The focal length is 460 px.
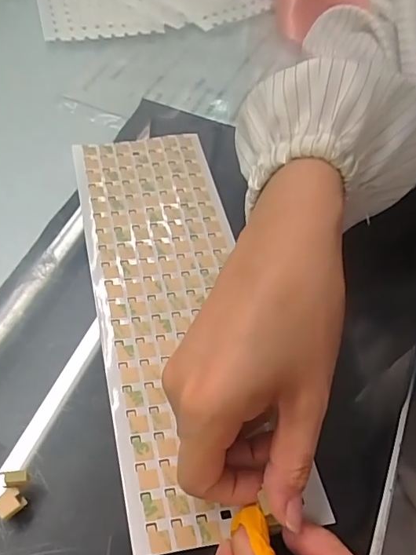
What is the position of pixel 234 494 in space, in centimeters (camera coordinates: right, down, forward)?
(1.1, 9.6, 18.8)

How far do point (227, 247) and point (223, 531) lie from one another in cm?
17.7

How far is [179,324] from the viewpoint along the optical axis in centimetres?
26.8

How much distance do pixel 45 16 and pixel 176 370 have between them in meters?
0.429

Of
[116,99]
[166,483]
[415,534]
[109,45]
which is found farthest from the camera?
[109,45]

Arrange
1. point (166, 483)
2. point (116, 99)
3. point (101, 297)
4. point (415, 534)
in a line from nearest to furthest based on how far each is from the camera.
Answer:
point (166, 483) → point (101, 297) → point (415, 534) → point (116, 99)

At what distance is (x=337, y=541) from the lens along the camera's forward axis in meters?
0.184

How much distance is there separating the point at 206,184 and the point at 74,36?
0.703 feet

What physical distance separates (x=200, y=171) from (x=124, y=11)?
22.0cm

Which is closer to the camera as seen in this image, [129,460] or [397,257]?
[129,460]

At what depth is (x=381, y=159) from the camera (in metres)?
0.242

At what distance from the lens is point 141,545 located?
18.4 cm

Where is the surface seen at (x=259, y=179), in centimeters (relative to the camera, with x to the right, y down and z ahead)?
(2.3, -4.4, 25.0)

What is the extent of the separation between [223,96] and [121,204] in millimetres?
155

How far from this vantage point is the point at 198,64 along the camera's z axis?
0.445 metres

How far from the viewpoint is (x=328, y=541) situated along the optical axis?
0.183 metres

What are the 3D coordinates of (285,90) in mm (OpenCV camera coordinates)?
(33, -82, 247)

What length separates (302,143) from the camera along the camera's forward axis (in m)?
0.233

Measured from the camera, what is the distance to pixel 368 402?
42.0 cm

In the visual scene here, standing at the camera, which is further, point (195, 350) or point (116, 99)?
point (116, 99)

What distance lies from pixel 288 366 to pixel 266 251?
4.9cm

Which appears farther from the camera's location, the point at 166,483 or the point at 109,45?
the point at 109,45

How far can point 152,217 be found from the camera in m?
0.320
